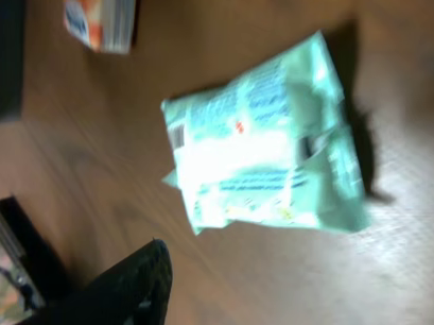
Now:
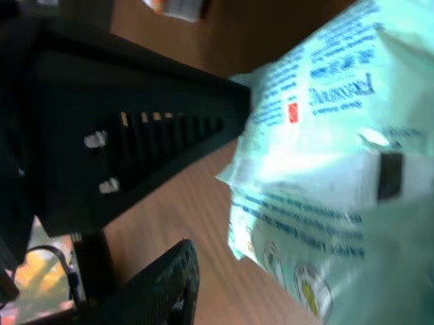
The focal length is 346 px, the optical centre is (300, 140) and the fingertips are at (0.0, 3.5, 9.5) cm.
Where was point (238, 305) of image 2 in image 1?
[197, 262]
